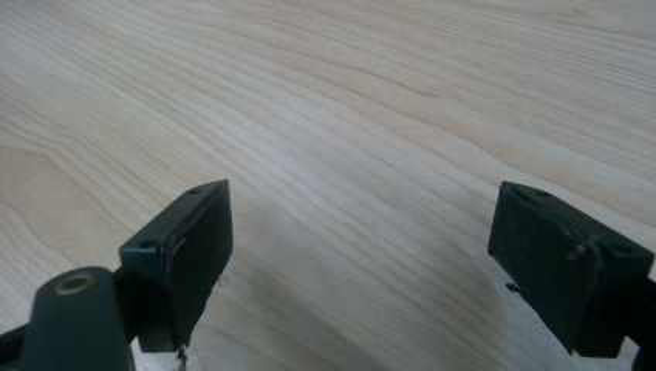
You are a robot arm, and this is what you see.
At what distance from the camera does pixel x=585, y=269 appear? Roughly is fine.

around 6 cm

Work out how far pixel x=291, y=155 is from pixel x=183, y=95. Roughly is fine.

around 7 cm

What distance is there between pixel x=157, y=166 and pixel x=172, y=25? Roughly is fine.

around 10 cm

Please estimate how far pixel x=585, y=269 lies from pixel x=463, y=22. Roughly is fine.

around 15 cm

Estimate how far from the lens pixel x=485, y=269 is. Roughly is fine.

around 11 cm

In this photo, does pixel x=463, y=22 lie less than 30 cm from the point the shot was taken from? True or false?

true

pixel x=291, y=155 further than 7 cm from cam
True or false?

true

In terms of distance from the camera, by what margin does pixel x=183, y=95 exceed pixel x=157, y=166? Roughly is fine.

around 2 cm

